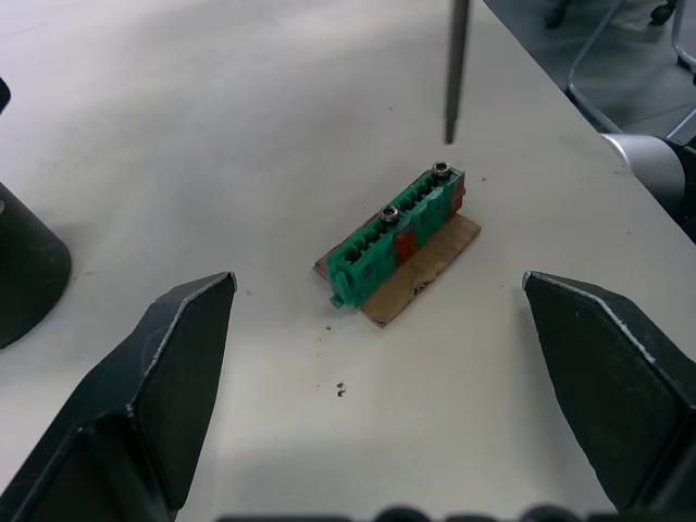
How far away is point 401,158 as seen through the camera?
0.482 ft

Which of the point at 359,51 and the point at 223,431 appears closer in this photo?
the point at 223,431

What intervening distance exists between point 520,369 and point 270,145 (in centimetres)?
11.6

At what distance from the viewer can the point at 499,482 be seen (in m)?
0.085

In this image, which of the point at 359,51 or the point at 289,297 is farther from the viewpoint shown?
the point at 359,51

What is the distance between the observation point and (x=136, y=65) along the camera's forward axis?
0.711ft

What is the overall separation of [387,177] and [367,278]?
0.159ft

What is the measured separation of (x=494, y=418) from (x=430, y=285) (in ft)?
0.122

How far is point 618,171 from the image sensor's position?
0.130 meters

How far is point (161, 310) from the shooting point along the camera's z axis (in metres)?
0.075

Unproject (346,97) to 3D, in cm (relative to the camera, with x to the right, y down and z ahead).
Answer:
(-0.1, -6.6, 17.3)

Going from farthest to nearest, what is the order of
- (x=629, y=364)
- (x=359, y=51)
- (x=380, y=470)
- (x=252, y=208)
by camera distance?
(x=359, y=51) → (x=252, y=208) → (x=380, y=470) → (x=629, y=364)

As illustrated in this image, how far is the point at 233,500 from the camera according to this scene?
9.0 cm

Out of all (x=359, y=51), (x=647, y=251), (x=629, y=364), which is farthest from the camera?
(x=359, y=51)

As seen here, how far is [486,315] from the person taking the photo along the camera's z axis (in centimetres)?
10.8

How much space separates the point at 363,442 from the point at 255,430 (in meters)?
0.025

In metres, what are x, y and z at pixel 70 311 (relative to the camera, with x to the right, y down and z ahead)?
(-0.084, 0.016, 0.127)

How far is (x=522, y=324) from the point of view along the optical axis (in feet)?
0.343

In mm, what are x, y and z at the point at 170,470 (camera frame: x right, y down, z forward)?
(-28, 33, 65)

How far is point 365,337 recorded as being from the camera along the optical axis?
10.9 cm

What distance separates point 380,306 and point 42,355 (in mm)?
96

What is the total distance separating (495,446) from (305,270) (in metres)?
0.067

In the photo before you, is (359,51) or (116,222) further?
(359,51)
